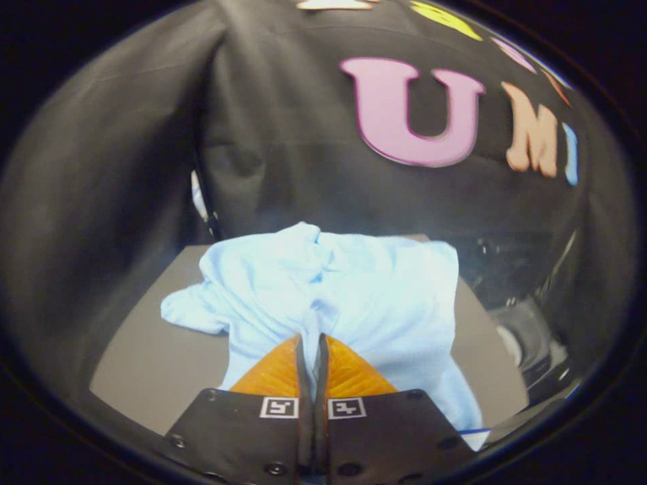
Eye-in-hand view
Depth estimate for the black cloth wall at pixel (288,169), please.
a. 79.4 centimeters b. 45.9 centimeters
b
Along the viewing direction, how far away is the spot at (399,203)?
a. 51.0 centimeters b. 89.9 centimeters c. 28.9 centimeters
a
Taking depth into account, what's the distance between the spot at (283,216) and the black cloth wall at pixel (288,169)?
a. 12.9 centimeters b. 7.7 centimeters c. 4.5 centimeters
a
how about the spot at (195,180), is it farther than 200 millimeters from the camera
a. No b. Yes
b
